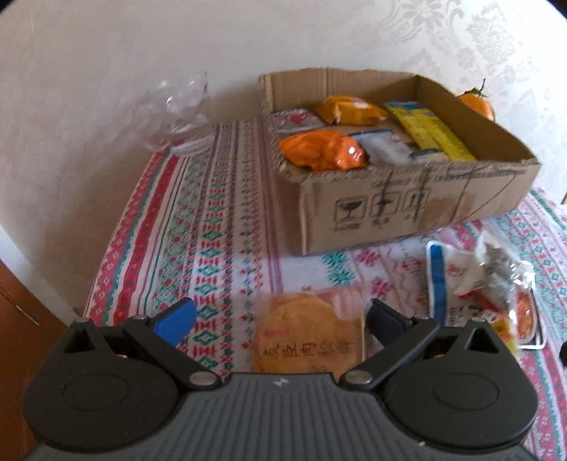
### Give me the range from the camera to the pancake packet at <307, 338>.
118 mm.

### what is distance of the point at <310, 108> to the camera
Depth: 341 mm.

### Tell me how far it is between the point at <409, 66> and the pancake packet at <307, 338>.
About 426 mm.

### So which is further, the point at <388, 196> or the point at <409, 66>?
the point at <409, 66>

